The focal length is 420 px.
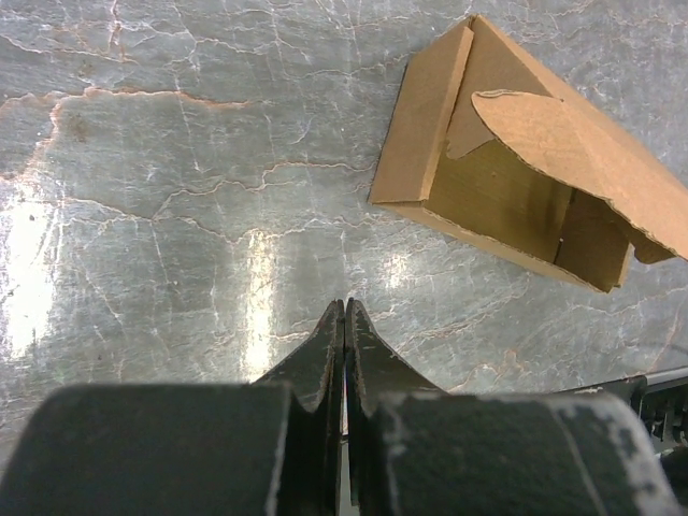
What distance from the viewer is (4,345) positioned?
17.1cm

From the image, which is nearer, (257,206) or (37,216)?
(37,216)

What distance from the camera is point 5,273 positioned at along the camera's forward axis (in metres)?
0.169

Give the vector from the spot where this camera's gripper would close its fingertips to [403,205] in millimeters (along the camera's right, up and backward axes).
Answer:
(30, 47, -74)

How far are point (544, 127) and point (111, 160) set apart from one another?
175 millimetres

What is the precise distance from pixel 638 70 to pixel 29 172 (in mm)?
452

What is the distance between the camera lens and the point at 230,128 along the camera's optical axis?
20.6 cm

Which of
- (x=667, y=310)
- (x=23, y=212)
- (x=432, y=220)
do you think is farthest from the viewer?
(x=667, y=310)

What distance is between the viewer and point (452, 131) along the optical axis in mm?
201

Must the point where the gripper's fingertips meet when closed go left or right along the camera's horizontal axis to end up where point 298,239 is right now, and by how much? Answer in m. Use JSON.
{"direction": "left", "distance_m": 0.026}

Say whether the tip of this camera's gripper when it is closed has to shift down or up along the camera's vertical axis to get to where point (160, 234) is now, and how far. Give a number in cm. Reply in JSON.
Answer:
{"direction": "up", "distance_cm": 3.1}

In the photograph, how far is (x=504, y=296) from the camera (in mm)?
312

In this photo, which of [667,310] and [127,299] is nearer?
[127,299]

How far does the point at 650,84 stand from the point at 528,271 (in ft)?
0.741

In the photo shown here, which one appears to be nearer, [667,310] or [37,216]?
[37,216]

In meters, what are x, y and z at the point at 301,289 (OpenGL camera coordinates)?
(-0.027, -0.017, -0.233)

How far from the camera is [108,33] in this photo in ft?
0.584

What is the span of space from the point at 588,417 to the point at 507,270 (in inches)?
11.61

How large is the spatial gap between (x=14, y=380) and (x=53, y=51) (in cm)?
13.7

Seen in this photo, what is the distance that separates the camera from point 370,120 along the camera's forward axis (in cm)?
24.3

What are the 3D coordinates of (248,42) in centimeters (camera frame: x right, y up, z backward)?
(-5.0, 10.7, -20.6)

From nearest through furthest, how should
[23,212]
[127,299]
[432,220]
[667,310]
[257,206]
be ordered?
[23,212] → [127,299] → [257,206] → [432,220] → [667,310]

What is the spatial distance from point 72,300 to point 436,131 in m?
0.182

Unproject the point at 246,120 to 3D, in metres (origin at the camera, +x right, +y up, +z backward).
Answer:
(-0.052, 0.069, -0.210)

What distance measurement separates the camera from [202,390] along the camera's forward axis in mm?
34

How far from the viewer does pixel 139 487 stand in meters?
0.029

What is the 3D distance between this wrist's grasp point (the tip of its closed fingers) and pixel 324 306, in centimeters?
9.2
